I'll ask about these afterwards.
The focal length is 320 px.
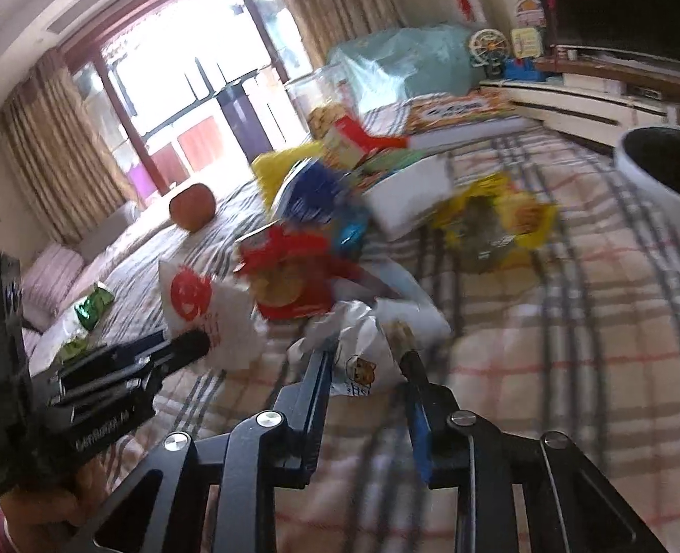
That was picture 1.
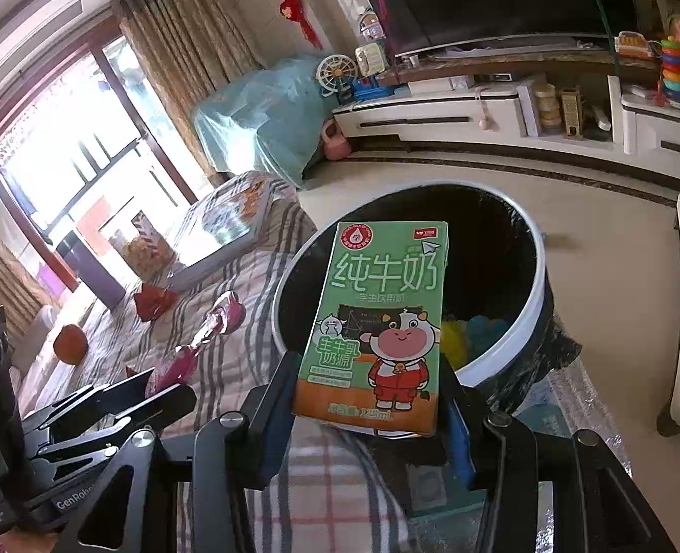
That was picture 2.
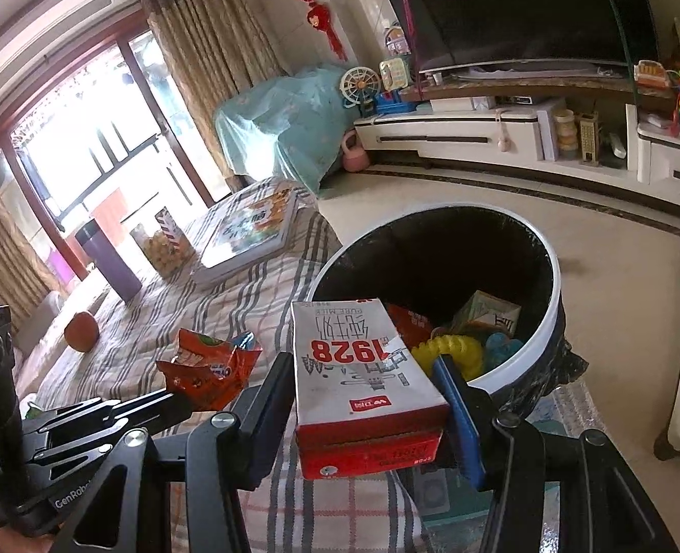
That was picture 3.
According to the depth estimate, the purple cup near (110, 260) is 21.4 inches from the camera.
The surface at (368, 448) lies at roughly 3.5 inches from the camera.
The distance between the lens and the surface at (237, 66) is 84.3 inches.
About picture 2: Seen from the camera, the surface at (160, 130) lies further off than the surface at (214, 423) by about 81.0 inches.
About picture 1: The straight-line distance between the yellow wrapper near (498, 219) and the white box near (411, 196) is 2.0 inches.
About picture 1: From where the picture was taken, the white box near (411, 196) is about 6.5 inches away.
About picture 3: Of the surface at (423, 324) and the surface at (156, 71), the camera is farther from the surface at (156, 71).
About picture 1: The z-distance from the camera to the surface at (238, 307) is 7.4 inches.
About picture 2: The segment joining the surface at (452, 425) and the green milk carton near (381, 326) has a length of 1.6 inches.
